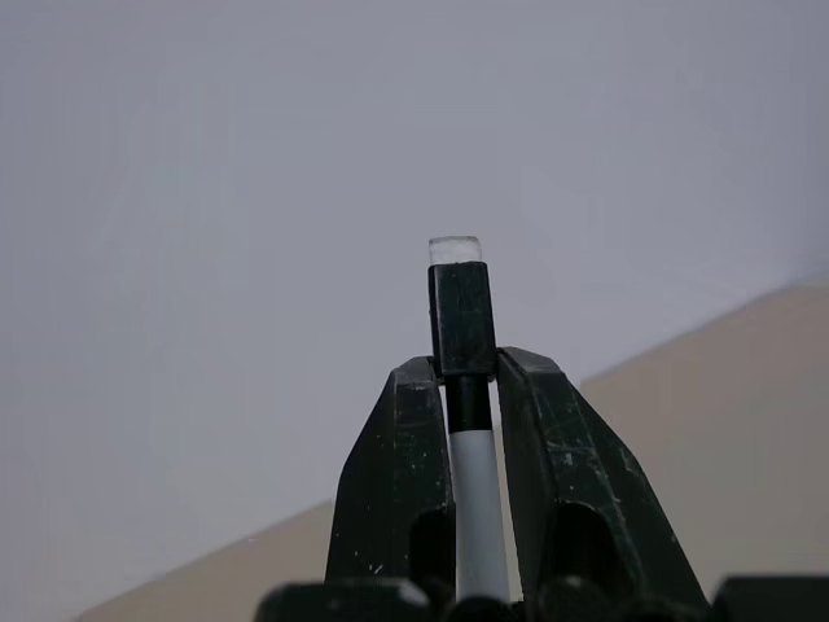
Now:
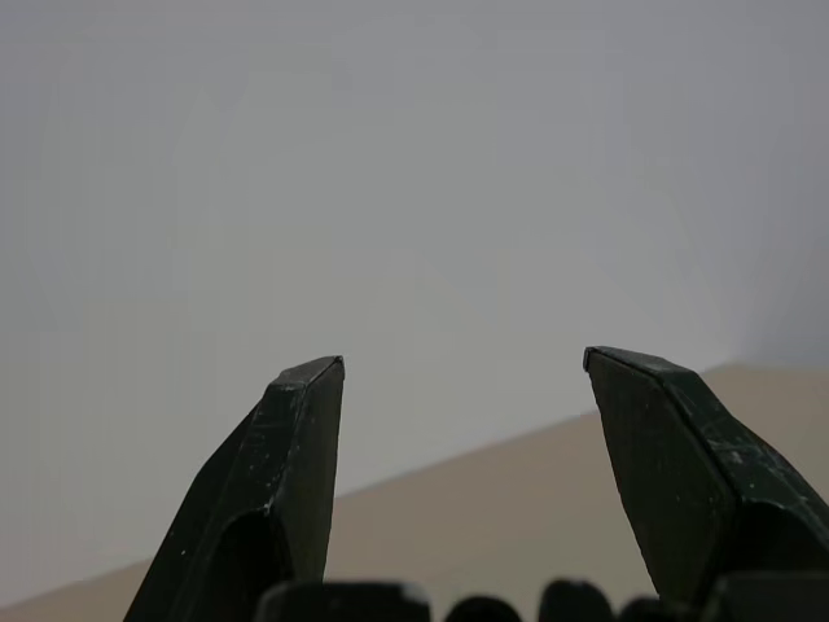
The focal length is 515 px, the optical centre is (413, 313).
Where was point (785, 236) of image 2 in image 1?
out of view
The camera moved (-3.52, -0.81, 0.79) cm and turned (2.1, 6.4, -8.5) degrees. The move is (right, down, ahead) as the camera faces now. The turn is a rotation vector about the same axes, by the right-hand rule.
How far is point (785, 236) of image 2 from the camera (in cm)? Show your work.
Same point in image 1: out of view, so can't triangulate
Depth ~ 83.1 cm
